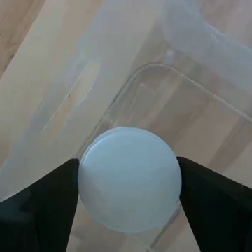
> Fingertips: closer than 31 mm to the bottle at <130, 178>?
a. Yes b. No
a.
